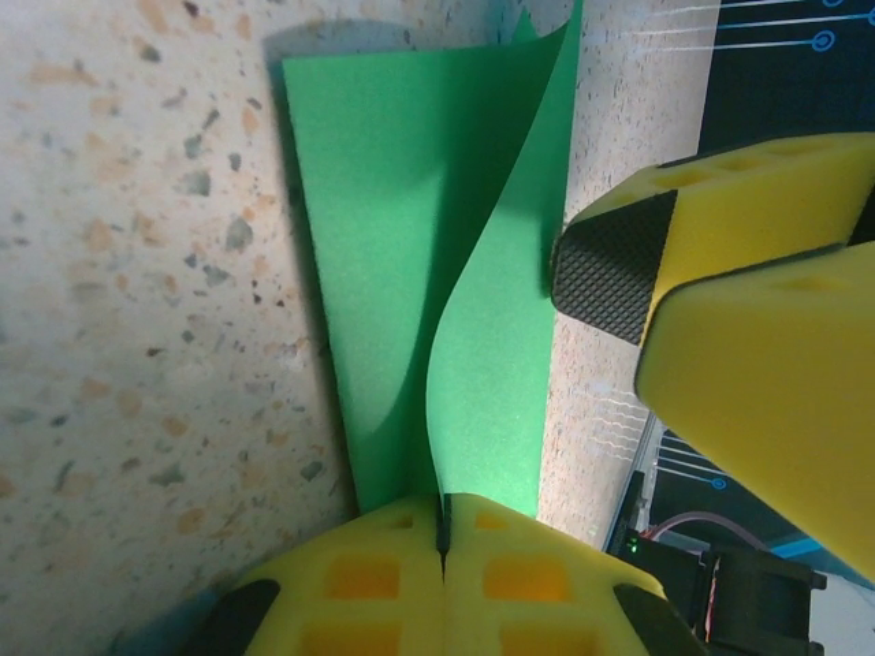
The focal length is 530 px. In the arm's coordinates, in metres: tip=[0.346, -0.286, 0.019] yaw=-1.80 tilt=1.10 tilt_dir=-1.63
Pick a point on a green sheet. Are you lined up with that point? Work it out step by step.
Green sheet: at (432, 153)
Spot straight below the gripper: (394, 504)
Offset right in the image ≈ 0.004 m
Offset up in the image ≈ 0.061 m
Image right, in the arm's axes = (cos(yaw), sin(yaw)) = (cos(-1.80), sin(-1.80)) = (-0.227, -0.974)
Image up, in the arm's axes = (-sin(yaw), cos(yaw)) = (0.974, -0.227)
Move = offset right × image right + offset up × image up = 0.004 × (-0.227, -0.974) + 0.061 × (0.974, -0.227) = (0.059, -0.018) m
Target = tip + move = (0.346, -0.286) + (0.059, -0.018) = (0.405, -0.304) m
Distance to move = √(0.059² + (-0.018)²) = 0.062 m
Lined up (within 0.02 m)? 0.062 ≥ 0.02, so no
